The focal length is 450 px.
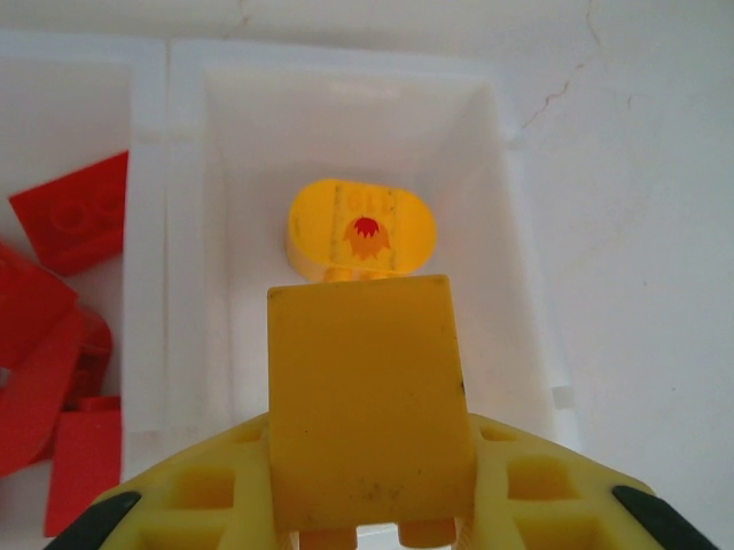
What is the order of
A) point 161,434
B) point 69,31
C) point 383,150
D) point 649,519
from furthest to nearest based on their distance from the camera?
point 69,31 → point 383,150 → point 161,434 → point 649,519

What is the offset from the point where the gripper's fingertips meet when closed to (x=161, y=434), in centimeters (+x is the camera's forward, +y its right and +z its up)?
(2.2, -5.5, -0.6)

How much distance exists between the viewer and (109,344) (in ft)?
0.604

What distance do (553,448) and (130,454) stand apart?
0.332 ft

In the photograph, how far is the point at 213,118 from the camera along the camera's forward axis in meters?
0.157

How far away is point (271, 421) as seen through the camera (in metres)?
0.069

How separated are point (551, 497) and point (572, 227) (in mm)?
217

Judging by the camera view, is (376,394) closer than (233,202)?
Yes

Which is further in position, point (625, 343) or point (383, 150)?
point (625, 343)

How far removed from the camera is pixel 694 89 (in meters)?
0.297

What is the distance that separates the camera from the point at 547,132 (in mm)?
264

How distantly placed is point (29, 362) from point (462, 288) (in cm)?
16.5

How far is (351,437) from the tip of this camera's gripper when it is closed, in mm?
27

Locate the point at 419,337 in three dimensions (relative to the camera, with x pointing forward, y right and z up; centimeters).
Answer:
(7.3, 0.8, -1.0)

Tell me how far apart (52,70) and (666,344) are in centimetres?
30.1

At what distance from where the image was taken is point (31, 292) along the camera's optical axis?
0.150 m

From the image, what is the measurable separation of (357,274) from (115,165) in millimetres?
107

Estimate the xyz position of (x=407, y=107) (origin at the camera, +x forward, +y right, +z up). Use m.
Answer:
(0.171, 0.015, 0.064)

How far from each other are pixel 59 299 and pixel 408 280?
5.51 inches

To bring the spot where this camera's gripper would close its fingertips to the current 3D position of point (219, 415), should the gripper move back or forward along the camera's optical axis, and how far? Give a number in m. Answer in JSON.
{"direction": "forward", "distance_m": 0.032}

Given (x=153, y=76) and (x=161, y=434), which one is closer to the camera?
(x=161, y=434)

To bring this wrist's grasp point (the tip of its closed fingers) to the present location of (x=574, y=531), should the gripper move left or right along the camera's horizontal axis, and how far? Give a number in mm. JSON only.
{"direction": "right", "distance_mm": 23}

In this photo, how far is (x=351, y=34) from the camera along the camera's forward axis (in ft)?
0.834

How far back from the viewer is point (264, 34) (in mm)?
242

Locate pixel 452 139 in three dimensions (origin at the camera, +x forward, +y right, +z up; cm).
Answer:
(19.1, 3.6, 5.8)

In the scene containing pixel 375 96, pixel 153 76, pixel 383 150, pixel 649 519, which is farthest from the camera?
pixel 383 150

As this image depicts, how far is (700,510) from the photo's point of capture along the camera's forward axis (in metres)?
0.225
